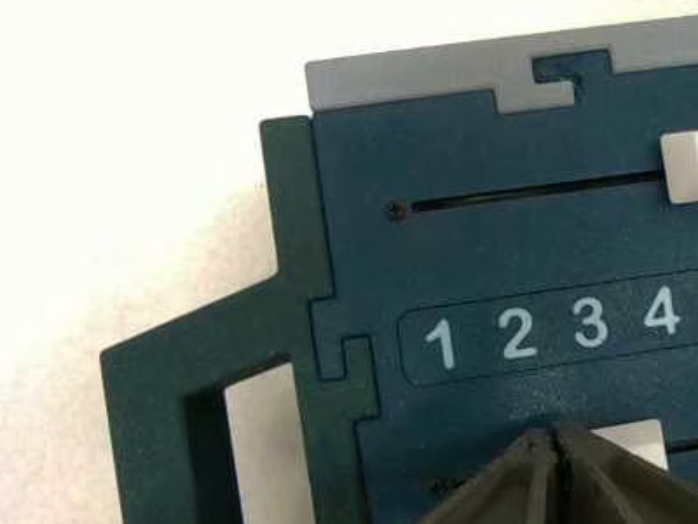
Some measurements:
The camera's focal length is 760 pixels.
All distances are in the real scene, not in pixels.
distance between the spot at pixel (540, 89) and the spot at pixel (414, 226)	3.8 centimetres
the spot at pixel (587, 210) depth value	14.8 centimetres
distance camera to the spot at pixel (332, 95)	15.8 centimetres
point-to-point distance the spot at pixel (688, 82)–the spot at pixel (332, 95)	7.2 centimetres
